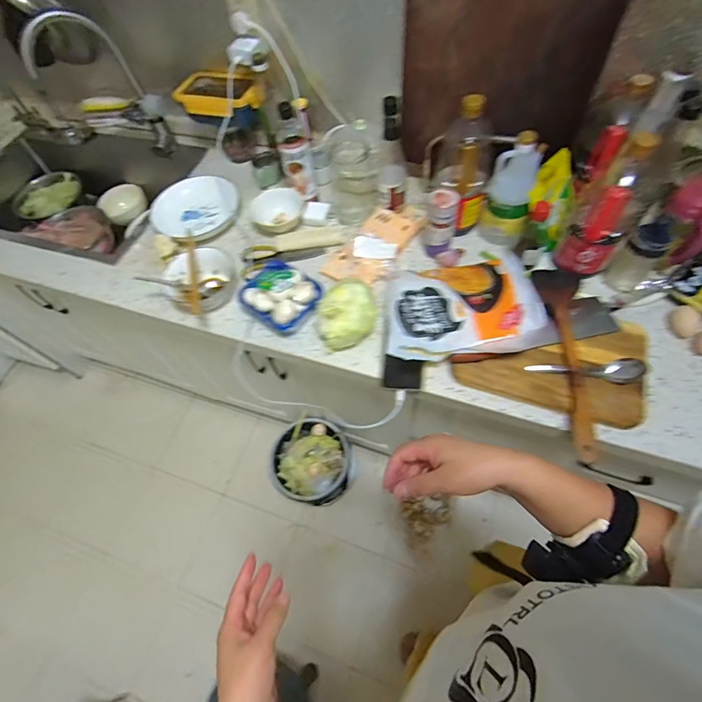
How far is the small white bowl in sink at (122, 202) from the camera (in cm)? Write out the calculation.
Edges: (106, 216), (142, 189)
Actual size ≈ 14.7 cm
Size in pixels = √((142 - 106)² + (216 - 189)²) = 45 px
Focal length ≈ 390 px
Depth = focal length × actual size / size in pixels = 390 × 14.7 / 45 = 127.4 cm
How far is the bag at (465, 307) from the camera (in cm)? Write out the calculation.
Edges: (384, 338), (545, 308)
Actual size ≈ 30.2 cm
Size in pixels = √((545 - 384)² + (338 - 308)²) = 164 px
Depth = focal length × actual size / size in pixels = 390 × 30.2 / 164 = 71.8 cm
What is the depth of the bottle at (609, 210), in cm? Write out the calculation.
Edges: (642, 132), (575, 274)
Actual size ≈ 27.3 cm
Size in pixels = √((642 - 575)² + (274 - 132)²) = 157 px
Depth = focal length × actual size / size in pixels = 390 × 27.3 / 157 = 67.8 cm
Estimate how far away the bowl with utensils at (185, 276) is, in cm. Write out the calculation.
Edges: (133, 278), (237, 278)
Actual size ≈ 21.8 cm
Size in pixels = 237 - 133 = 104 px
Depth = focal length × actual size / size in pixels = 390 × 21.8 / 104 = 81.8 cm
